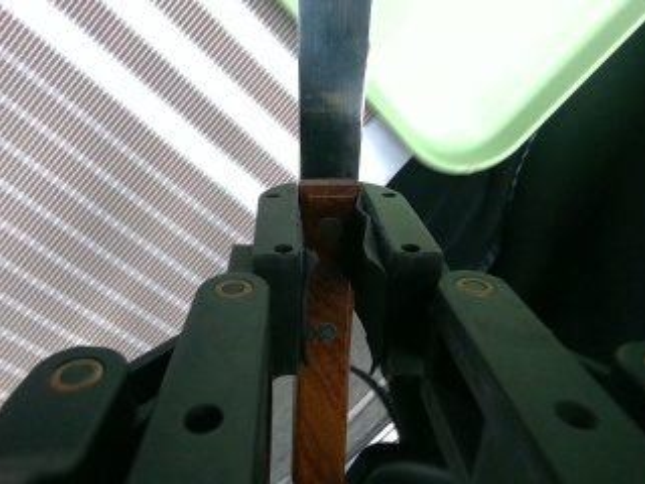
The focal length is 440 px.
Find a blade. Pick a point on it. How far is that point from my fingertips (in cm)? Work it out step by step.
Where the fingertips would meet: at (335, 250), depth: about 11.2 cm
Blade: at (329, 105), depth: about 9.4 cm
Forward = object depth - fingertip depth = 9.4 - 11.2 = -1.8 cm
Right of the fingertips: about -0.3 cm
Down from the fingertips: about -3.1 cm
Straight-line distance = sqrt(forward^2 + right^2 + down^2) = sqrt((-1.8)^2 + (-0.3)^2 + (-3.1)^2) = 3.6 cm
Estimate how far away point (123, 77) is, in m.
0.156
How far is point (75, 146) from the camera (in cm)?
16.0
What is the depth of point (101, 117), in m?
0.159
